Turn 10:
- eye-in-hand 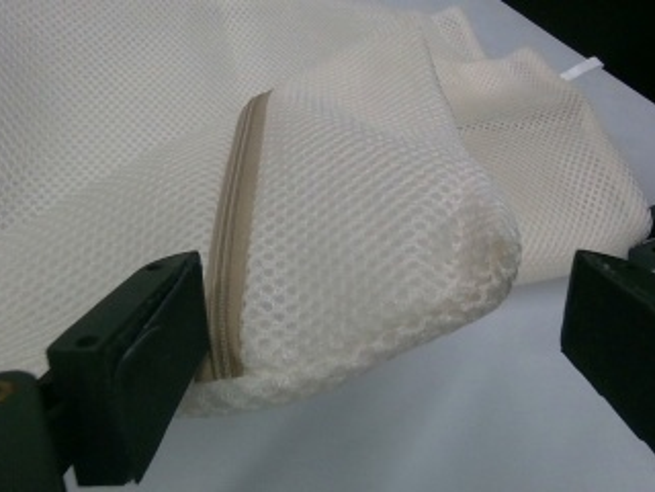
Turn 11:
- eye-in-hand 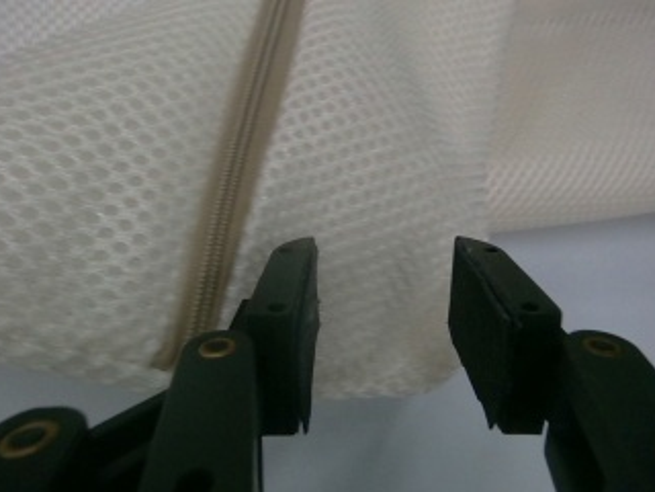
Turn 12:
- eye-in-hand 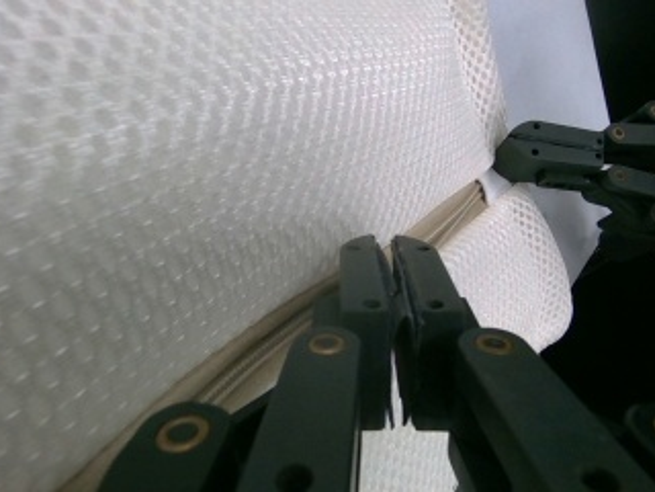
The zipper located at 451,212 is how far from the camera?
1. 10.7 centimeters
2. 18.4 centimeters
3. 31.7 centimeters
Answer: 2.
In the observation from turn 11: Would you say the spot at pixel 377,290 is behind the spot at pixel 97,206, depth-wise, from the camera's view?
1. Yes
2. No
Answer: 1.
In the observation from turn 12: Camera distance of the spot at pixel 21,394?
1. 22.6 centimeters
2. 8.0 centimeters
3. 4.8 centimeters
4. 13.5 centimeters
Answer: 2.
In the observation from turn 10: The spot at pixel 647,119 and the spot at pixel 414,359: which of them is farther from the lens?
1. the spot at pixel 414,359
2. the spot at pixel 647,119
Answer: 2.
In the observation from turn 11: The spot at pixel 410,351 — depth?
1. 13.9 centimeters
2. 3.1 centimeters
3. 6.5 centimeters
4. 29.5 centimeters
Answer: 1.
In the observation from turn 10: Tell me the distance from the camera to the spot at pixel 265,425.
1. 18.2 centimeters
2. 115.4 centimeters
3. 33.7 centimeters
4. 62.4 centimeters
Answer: 1.
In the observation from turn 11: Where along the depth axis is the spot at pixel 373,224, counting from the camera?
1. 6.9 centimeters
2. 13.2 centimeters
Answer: 2.
